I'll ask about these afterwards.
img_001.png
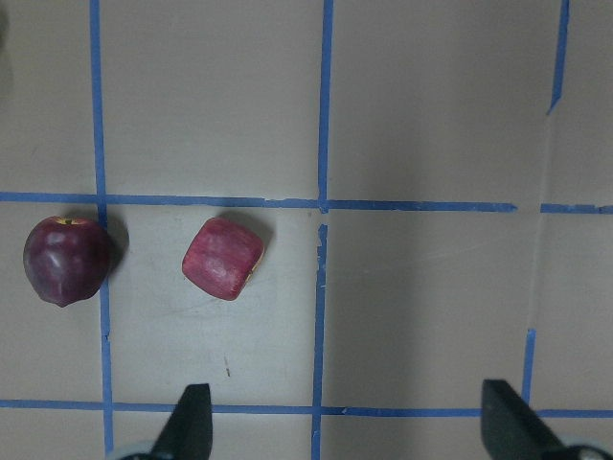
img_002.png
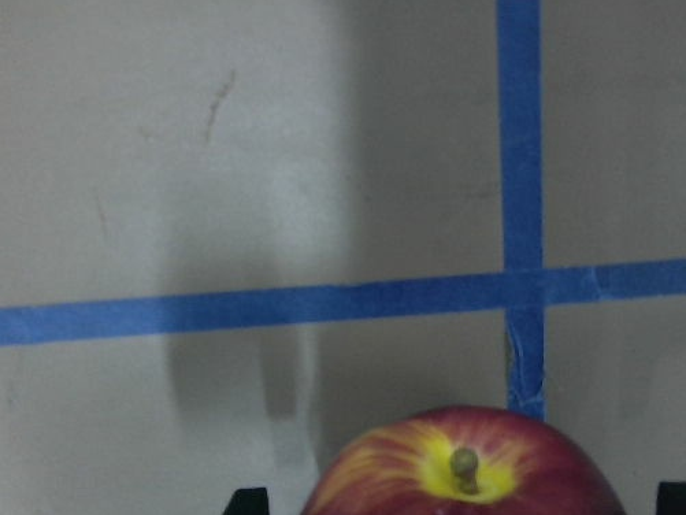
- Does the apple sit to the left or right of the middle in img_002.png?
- right
